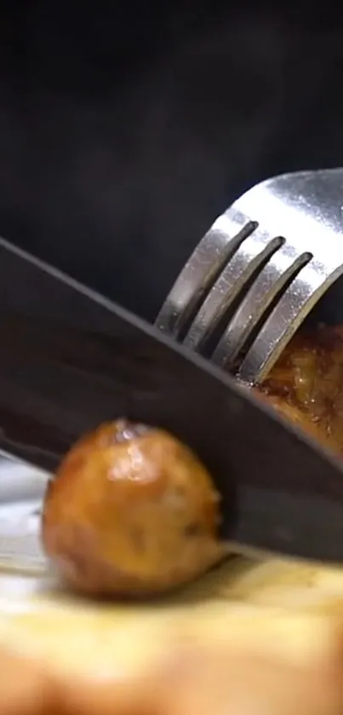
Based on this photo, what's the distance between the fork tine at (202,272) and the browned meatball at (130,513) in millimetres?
69
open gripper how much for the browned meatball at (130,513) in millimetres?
23
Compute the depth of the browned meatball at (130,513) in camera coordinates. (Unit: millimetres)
221
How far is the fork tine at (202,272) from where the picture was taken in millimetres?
279
